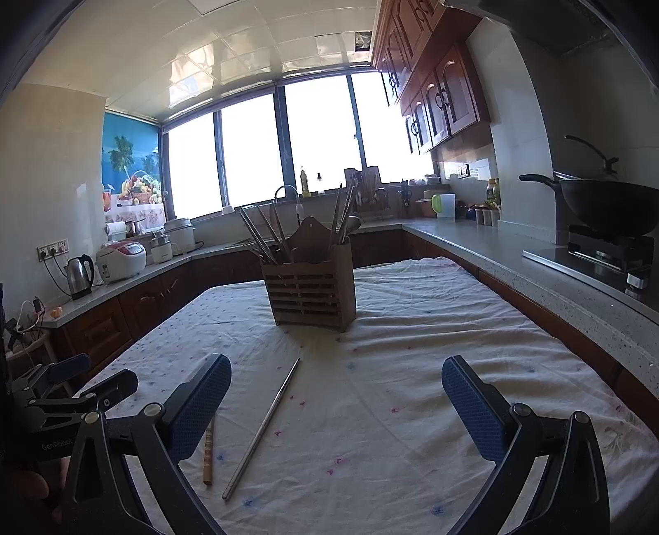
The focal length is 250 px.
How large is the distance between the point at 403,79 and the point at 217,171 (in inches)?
71.16

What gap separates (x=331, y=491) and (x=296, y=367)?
0.621ft

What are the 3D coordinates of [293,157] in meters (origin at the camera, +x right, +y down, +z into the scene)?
(-0.363, -1.100, 2.026)

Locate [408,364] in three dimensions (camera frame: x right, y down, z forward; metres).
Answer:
(0.090, 0.100, 0.291)

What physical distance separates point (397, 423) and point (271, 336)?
27.2 centimetres

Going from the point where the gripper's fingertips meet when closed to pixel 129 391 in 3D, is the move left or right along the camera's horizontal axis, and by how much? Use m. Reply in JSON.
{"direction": "left", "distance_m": 0.153}

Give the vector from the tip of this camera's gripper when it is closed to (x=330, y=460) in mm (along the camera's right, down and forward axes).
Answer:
(-5, 112, 45)

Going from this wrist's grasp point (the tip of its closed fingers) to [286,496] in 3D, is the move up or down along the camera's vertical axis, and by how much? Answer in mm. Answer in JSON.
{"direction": "down", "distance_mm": 128}

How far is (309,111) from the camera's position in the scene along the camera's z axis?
6.228 feet

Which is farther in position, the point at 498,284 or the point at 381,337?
the point at 498,284

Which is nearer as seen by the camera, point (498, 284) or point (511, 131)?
point (498, 284)

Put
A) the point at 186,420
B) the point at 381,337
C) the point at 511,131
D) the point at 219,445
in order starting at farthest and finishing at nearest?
the point at 511,131
the point at 381,337
the point at 219,445
the point at 186,420

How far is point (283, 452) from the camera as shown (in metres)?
0.19

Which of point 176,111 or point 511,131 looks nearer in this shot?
point 511,131

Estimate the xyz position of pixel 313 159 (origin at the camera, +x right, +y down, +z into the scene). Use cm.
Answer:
(-19.0, -107.2, 202.1)

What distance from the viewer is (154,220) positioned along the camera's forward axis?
1.93m

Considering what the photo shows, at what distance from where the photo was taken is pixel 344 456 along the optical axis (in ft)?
0.58

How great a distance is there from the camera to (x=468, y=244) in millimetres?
657

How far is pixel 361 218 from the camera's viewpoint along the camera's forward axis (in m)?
1.82

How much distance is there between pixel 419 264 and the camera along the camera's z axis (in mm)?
700

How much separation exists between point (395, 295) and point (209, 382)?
1.535 ft

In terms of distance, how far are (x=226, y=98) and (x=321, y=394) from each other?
8.797ft

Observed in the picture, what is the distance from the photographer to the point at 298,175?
205.9 cm

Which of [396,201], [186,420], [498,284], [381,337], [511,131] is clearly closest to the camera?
[186,420]

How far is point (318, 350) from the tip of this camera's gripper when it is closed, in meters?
0.24

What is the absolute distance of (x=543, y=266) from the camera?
38.2cm

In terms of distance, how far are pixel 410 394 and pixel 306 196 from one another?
189.2cm
